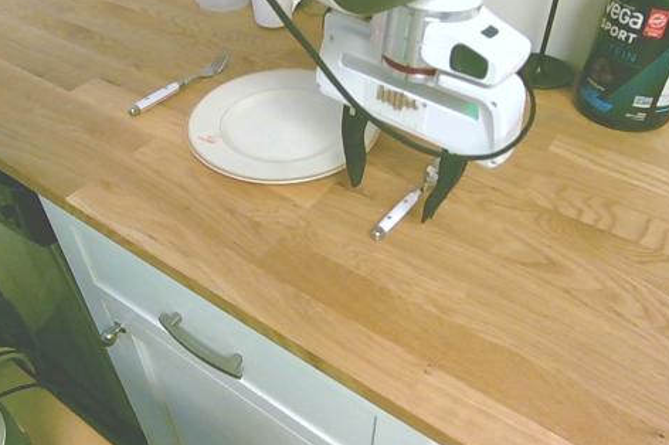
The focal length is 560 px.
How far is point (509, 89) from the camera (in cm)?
44.1
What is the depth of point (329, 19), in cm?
53.1
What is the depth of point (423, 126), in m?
0.496
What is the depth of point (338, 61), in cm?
52.7
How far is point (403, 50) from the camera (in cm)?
44.5
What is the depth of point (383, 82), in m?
0.504
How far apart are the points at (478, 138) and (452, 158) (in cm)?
4.0
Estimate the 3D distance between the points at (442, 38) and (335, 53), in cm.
12.7
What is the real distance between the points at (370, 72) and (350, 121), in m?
0.065
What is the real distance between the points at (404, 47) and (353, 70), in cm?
8.5
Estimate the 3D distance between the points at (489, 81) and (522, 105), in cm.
5.5
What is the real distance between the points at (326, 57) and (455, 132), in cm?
14.4
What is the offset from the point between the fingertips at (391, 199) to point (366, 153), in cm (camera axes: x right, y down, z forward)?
-2.7, -4.7, 0.0
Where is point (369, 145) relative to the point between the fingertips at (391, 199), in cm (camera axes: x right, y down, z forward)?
-2.4, -5.6, -0.3
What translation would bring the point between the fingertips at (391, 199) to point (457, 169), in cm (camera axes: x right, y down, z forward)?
5.2, -3.3, -6.9
